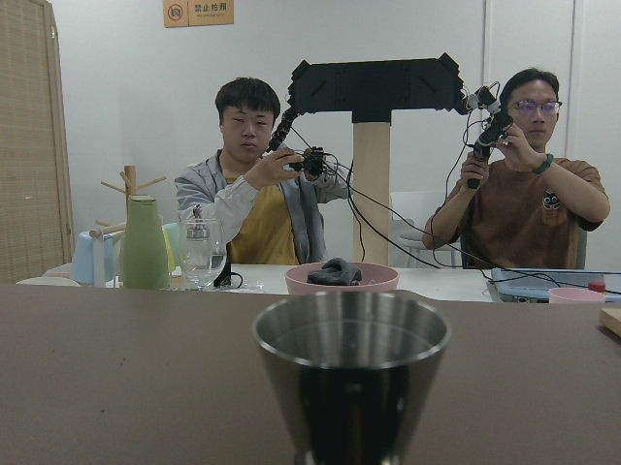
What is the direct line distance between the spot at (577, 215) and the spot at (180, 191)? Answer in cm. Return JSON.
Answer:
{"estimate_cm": 120.4}
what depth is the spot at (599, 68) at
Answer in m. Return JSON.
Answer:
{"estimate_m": 2.227}
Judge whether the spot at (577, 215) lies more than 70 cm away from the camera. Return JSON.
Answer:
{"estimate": true}
